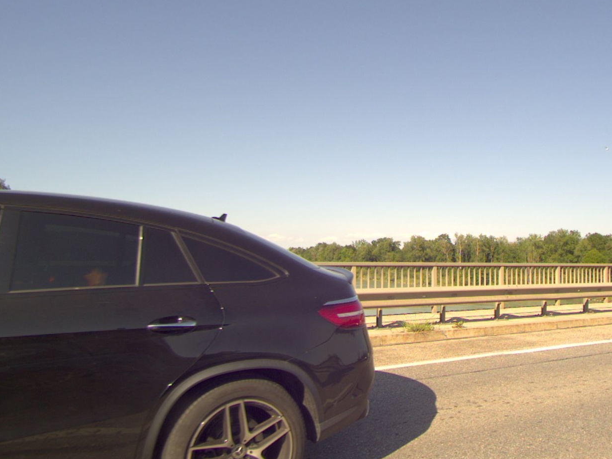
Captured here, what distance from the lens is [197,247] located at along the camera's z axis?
2.73 m

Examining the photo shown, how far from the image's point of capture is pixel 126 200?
2.94 meters

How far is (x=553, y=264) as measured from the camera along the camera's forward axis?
37.1 feet

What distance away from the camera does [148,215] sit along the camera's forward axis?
2.76 m

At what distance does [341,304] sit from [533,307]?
867 cm

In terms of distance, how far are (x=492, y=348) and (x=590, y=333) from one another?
100 inches

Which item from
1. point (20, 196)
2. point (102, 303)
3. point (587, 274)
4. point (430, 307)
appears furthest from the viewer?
point (587, 274)

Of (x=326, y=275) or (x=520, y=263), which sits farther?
(x=520, y=263)

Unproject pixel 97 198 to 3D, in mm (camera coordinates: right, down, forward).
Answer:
(-1165, -161, 2930)

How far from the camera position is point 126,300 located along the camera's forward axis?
249 centimetres

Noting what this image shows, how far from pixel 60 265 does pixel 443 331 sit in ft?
21.0

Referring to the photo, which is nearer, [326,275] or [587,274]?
[326,275]

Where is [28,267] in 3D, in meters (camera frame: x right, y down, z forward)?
(-1.45, 0.20, 2.77)

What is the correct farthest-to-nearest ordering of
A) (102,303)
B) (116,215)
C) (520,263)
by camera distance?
(520,263) → (116,215) → (102,303)

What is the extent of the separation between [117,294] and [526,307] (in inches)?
382

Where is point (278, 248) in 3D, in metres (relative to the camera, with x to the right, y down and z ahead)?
(-0.16, 0.11, 3.04)

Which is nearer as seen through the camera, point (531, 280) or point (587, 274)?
point (531, 280)

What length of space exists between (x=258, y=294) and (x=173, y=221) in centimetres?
61

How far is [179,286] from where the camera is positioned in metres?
2.78

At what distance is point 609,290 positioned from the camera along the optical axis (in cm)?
996

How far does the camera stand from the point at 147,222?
2745mm

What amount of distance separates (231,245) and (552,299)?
1072 centimetres

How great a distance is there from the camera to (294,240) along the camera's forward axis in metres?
3.25
